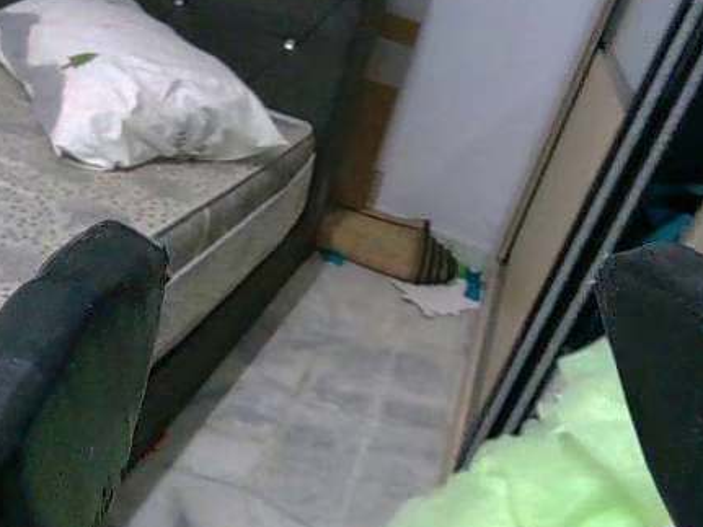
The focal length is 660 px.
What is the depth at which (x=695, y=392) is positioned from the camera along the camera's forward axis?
3.17 inches

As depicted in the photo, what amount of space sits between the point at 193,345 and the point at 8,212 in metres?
0.39

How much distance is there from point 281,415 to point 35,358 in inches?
48.93

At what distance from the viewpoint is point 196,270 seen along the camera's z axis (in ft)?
3.23

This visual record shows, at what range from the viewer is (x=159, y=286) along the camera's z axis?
0.333ft

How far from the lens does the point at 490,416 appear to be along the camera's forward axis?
3.455 feet

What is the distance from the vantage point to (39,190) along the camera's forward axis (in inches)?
35.76

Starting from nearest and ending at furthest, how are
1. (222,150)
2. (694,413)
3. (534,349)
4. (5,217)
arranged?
(694,413), (5,217), (534,349), (222,150)

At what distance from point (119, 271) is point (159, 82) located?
1.03 metres

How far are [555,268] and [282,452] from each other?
0.58m

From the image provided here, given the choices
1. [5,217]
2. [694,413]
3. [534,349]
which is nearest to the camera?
[694,413]

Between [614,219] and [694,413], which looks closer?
[694,413]

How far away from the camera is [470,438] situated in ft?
3.88

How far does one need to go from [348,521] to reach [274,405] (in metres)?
0.27

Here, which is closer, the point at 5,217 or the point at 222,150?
the point at 5,217

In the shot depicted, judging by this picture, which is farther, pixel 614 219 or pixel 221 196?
pixel 221 196

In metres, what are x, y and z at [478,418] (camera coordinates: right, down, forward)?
(0.210, 0.256, 1.121)

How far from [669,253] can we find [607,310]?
1.6 centimetres

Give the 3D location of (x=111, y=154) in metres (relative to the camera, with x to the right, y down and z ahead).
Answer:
(-0.368, -0.168, 1.004)

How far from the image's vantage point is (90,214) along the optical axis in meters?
0.89

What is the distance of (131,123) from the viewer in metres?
1.01

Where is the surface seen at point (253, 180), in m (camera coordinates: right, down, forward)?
(-0.169, -0.144, 1.144)

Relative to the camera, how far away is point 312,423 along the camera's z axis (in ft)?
4.17
